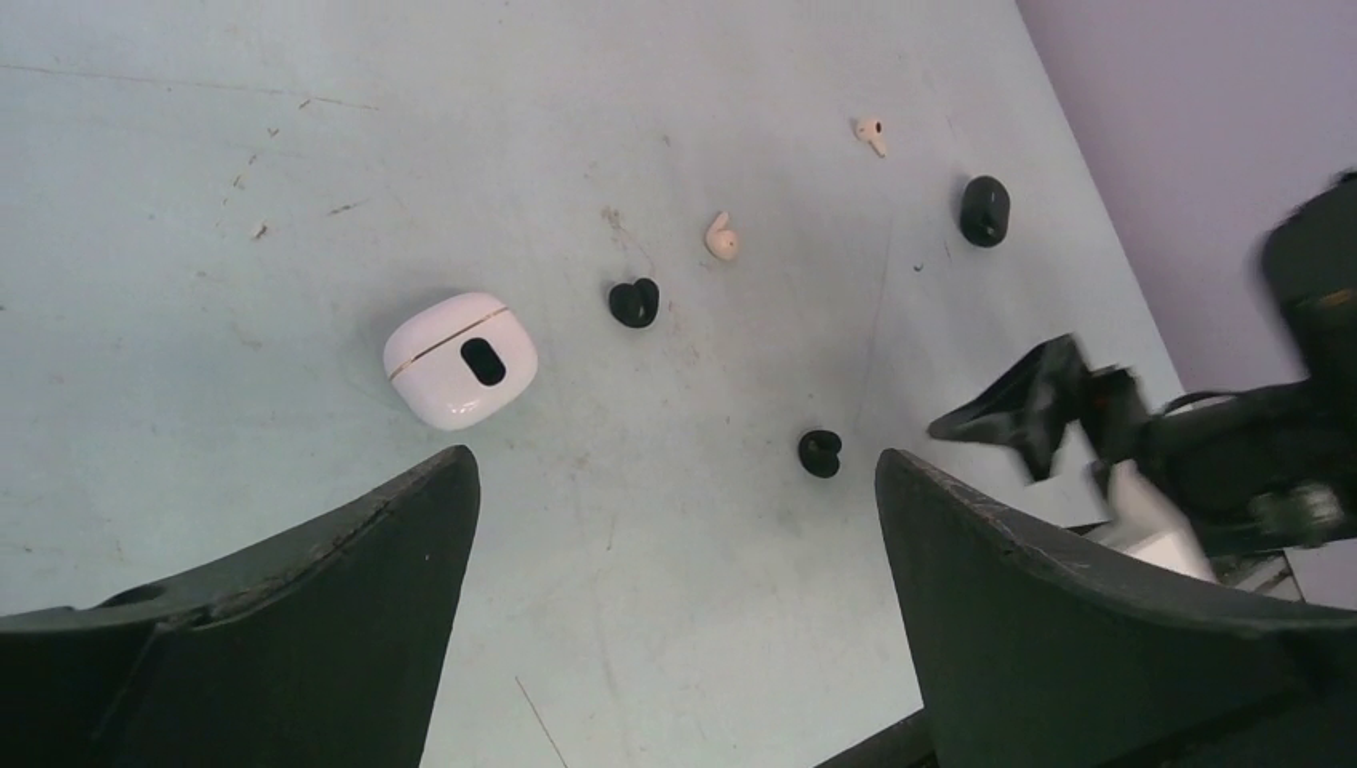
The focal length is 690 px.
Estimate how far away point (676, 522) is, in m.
0.302
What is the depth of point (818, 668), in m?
0.318
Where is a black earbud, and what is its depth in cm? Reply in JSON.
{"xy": [634, 296], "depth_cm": 31.6}
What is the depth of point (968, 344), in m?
0.477
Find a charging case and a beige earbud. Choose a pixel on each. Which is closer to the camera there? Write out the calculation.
Charging case: pixel (460, 356), depth ≈ 24.8 cm
Beige earbud: pixel (722, 244), depth ≈ 36.2 cm
Compare the depths: 24.8 < 36.2
Closer: charging case
